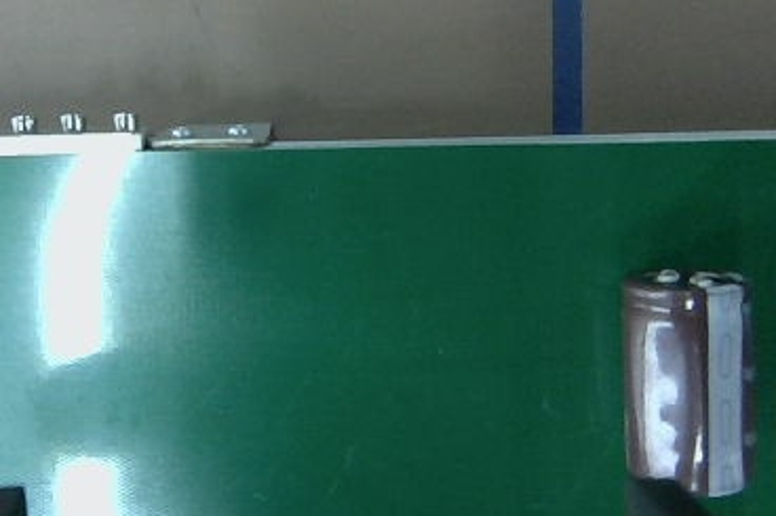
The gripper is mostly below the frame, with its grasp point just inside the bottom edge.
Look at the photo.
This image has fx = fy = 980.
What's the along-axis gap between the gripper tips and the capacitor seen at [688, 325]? 3.5 in.
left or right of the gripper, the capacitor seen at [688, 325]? Right.
